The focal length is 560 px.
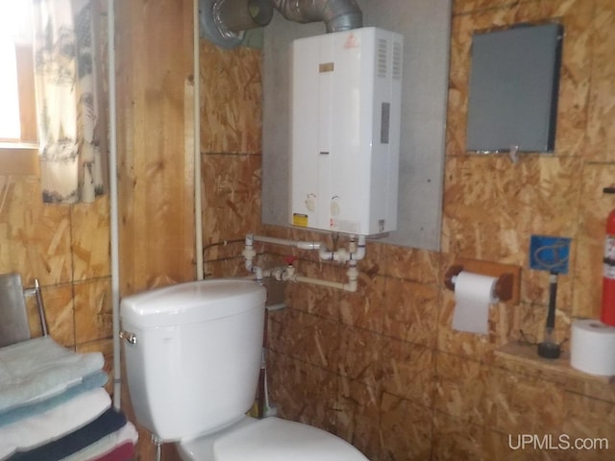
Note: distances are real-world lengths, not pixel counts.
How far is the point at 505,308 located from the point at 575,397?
302 mm

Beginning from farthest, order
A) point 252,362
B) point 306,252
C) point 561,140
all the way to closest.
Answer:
point 306,252, point 252,362, point 561,140

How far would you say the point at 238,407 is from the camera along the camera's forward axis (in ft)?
5.93

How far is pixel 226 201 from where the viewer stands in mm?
2146

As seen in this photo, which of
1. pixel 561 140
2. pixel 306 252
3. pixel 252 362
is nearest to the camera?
pixel 561 140

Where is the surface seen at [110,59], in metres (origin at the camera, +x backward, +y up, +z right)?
(-1.75, 0.53, -0.61)

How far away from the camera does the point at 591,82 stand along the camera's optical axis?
1483 mm

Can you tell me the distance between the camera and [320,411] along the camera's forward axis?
87.0 inches

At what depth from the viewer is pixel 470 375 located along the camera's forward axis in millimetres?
1781

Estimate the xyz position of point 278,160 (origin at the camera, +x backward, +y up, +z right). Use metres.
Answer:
(-2.20, 0.27, -0.11)

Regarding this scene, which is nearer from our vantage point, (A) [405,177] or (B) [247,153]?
(A) [405,177]

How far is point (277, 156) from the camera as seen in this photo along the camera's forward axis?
220 centimetres

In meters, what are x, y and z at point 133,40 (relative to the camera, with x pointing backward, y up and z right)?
(-1.78, 0.60, -0.55)

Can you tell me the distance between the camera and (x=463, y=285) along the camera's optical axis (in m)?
1.68

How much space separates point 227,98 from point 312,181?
1.71 feet

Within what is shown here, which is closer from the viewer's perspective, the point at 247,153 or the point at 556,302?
the point at 556,302

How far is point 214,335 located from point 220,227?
0.56 m

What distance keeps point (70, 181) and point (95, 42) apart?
0.43 metres

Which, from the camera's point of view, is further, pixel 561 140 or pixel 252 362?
pixel 252 362

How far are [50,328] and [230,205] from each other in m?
0.77

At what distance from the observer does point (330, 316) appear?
2.14 meters

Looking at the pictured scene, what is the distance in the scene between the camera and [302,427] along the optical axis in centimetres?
171

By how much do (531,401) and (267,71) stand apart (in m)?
1.50
